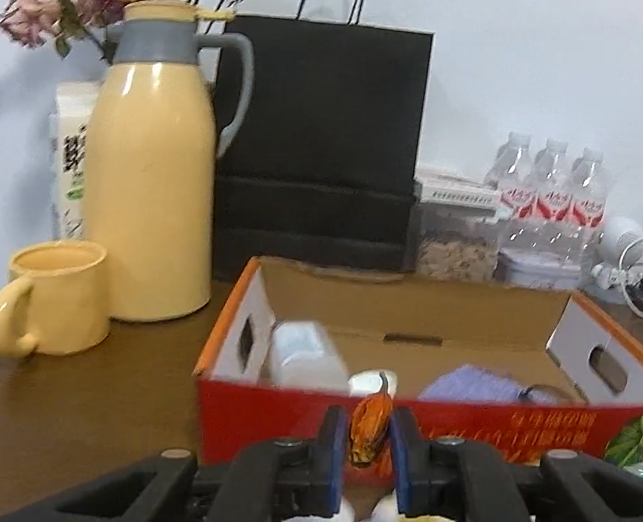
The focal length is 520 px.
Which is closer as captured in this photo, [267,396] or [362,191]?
[267,396]

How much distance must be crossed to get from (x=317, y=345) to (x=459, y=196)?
317mm

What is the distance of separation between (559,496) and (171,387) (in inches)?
13.94

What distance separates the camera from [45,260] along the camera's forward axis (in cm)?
45.2

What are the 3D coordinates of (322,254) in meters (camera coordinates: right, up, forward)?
(0.001, 0.009, 0.633)

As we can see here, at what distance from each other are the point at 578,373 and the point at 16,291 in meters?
0.50

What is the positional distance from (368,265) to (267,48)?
294 millimetres

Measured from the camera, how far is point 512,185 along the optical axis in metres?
0.69

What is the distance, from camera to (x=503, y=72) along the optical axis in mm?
683

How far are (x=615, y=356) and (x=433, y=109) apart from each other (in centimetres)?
44.3

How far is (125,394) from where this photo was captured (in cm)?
36.9

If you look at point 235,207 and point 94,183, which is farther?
point 235,207

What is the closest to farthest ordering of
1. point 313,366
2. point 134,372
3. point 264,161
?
point 313,366 → point 134,372 → point 264,161

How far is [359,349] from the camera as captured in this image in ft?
1.58

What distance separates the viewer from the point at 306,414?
0.902 feet

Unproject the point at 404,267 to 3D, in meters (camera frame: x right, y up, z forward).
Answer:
(0.106, -0.009, 0.654)

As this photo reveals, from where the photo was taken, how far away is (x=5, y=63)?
65.5 centimetres

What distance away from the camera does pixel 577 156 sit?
71.6 cm

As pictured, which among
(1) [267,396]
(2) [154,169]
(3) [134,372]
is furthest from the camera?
(2) [154,169]

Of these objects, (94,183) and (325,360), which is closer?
(325,360)

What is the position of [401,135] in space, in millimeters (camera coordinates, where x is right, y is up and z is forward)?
(92, 149, 593)

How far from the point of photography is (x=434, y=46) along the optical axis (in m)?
0.67

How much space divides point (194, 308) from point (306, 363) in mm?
245
